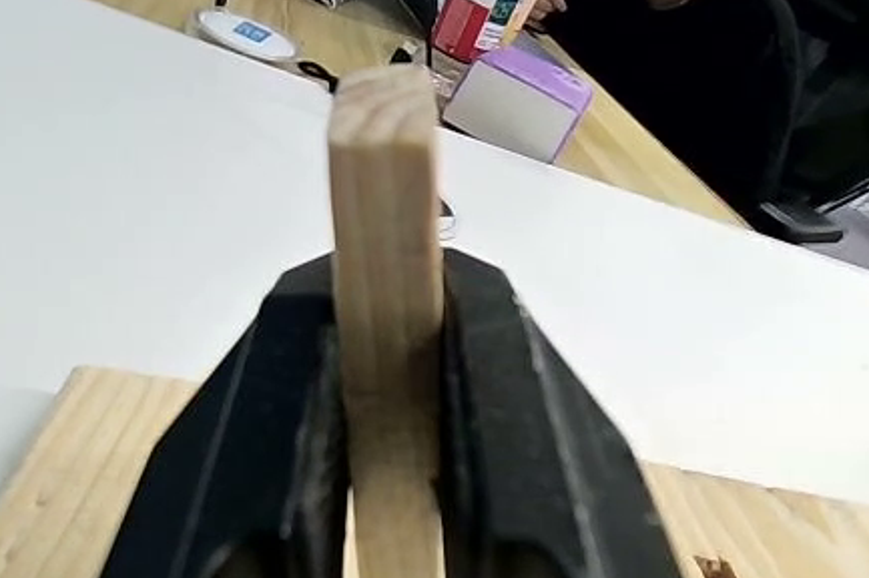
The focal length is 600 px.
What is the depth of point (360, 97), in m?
0.067
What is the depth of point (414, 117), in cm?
6.2
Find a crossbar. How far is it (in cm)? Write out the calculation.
Location: (384, 151)
Opposite edges: (338, 356), (438, 353)
Apparent span = sqrt((438 - 338)^2 + (356 - 353)^2) = 100 px
Actual span: about 1.1 cm
Depth = focal length * actual span / apparent span = 600 * 1.1 / 100 = 6.6 cm
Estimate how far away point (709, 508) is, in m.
0.191
